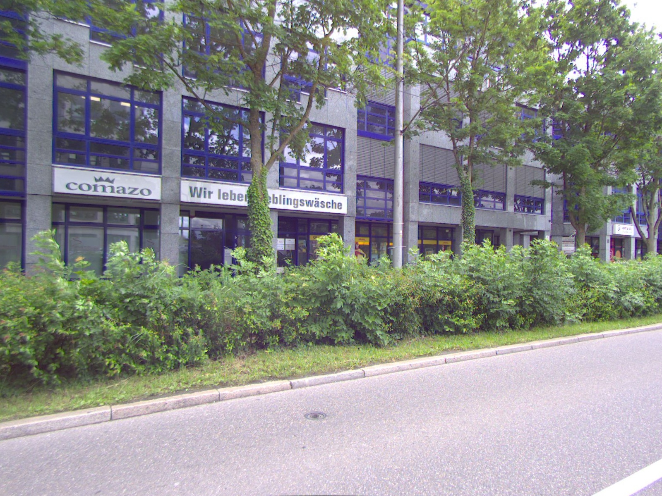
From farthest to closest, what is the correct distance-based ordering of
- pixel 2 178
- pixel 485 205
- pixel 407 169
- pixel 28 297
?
pixel 485 205 > pixel 407 169 > pixel 2 178 > pixel 28 297

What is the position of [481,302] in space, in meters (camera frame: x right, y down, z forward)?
(2.82, 0.99, 7.71)

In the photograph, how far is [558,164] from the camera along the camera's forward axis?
1831 cm

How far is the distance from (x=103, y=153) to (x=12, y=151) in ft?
7.97

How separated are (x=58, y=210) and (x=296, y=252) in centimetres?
968

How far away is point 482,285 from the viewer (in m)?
7.83

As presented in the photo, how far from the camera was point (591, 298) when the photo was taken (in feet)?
31.6

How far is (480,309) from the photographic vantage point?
308 inches

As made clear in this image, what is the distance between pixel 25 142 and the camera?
11.8 metres

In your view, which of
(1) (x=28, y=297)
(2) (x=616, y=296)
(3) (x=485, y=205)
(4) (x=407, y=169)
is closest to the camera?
(1) (x=28, y=297)

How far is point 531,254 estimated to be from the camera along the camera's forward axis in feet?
27.6

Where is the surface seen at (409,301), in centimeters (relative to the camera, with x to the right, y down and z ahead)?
(130, 85, 680)

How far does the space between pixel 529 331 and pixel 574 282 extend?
3009mm

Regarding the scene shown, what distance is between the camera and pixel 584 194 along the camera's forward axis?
753 inches

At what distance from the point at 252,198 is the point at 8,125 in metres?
7.86

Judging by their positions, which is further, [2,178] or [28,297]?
[2,178]

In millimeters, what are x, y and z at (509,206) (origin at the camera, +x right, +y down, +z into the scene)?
(10393, -2304, 23963)

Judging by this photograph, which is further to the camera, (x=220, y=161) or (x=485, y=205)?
(x=485, y=205)

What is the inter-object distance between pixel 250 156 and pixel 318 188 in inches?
250

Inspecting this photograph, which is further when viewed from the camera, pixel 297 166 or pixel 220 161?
pixel 297 166

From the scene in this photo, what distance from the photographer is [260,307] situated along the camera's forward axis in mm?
5587

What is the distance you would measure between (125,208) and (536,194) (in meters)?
23.0

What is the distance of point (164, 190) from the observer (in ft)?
45.4
